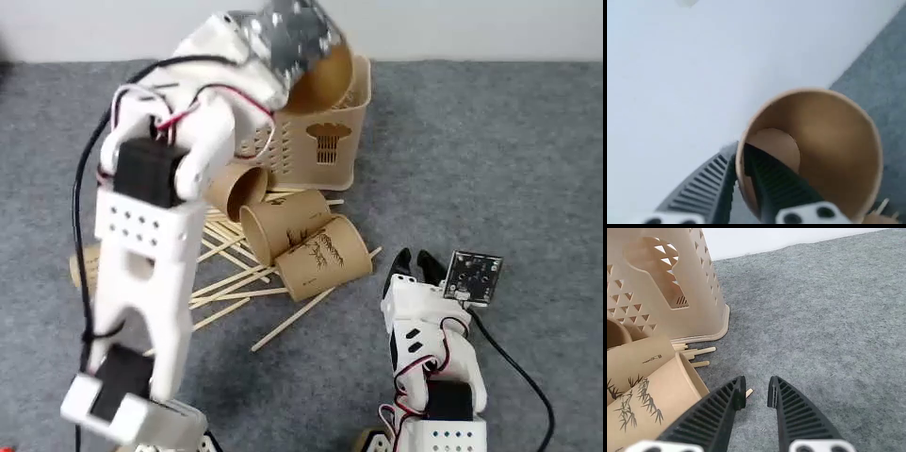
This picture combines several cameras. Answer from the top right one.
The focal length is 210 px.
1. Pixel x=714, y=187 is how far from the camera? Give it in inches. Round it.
about 4 inches
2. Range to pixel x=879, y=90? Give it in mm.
about 443 millimeters
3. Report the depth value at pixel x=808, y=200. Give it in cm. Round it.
about 9 centimeters
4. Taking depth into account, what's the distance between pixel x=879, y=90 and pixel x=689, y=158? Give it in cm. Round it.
about 42 centimeters
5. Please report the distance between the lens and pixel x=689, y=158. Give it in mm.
about 425 millimeters
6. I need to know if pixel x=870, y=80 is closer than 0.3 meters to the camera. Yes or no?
no
